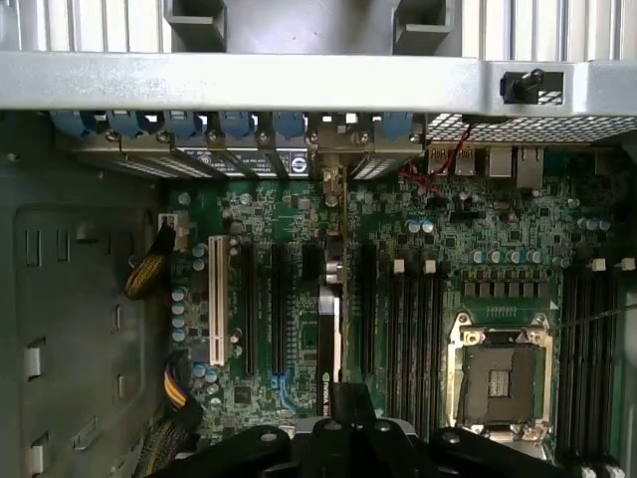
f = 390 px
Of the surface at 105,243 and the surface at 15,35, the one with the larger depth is the surface at 15,35.
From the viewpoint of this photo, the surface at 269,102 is 11.6 cm away.
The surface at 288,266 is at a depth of 27.1 cm.
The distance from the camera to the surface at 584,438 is 27.9 cm.
